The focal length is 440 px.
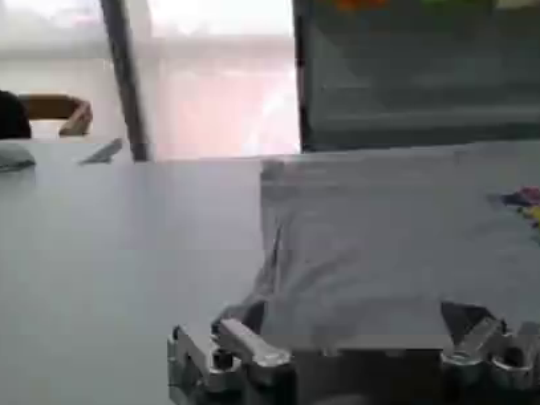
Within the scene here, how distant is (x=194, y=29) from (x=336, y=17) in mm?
568

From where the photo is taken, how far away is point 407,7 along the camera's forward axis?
139.4 cm

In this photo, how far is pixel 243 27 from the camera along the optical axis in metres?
1.662

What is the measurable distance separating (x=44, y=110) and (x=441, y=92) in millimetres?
1416

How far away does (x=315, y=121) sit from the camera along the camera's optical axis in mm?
1199

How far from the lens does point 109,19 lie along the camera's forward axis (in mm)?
1710

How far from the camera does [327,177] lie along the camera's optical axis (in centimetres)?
58.0

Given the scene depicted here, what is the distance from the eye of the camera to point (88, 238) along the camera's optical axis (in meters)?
0.474

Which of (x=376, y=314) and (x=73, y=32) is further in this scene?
(x=73, y=32)

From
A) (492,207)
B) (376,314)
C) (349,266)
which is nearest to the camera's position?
(376,314)

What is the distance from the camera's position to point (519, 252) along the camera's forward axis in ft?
1.177

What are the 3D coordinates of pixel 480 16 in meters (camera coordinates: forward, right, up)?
(1.388, 0.710, 0.627)

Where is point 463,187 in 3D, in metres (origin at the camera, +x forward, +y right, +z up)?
(0.508, 0.236, 0.018)

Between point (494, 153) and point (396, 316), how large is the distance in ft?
1.416

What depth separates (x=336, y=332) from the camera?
287mm

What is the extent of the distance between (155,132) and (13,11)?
651 millimetres

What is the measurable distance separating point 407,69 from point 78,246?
1315 mm

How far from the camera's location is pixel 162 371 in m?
0.281

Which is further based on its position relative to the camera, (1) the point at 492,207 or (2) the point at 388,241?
(1) the point at 492,207

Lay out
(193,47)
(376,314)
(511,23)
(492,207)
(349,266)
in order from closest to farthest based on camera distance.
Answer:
(376,314) < (349,266) < (492,207) < (511,23) < (193,47)

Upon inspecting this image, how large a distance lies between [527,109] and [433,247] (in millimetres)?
976

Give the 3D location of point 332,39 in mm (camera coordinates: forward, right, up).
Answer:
(1451, 212, 547)

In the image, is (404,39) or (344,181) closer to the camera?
(344,181)
